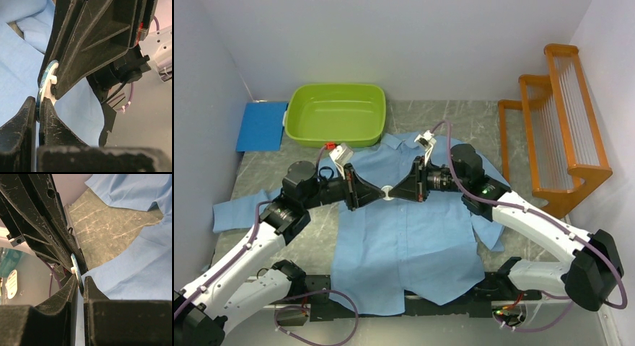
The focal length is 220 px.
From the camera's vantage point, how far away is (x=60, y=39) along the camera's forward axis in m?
0.149

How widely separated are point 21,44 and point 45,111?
378mm

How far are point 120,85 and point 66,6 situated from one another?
489 mm

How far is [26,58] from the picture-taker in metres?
0.449

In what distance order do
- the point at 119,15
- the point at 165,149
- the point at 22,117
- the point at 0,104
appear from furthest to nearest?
the point at 165,149, the point at 0,104, the point at 119,15, the point at 22,117

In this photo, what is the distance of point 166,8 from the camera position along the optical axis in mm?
721

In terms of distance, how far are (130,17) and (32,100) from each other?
0.094 m

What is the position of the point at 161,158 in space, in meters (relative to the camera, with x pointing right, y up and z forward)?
(0.011, -0.011, 0.036)

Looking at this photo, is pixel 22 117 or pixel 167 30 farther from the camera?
pixel 167 30

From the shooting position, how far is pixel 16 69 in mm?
425

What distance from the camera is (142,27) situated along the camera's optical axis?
185 mm

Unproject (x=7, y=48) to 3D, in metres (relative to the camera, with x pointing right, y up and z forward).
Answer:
(-0.159, 0.075, 0.427)

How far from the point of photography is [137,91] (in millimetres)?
710

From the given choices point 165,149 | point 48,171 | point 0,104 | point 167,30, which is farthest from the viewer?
point 165,149

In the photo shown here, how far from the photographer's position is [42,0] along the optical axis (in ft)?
1.705

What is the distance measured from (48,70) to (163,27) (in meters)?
0.705

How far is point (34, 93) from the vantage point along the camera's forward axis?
1.438ft

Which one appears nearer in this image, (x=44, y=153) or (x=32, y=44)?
(x=44, y=153)

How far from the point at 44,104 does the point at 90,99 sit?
0.385m

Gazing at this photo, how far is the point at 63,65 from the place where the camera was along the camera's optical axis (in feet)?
0.480

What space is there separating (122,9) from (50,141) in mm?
122

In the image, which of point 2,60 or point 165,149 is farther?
point 165,149

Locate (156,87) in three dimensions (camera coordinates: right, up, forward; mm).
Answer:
(232, -5, 801)
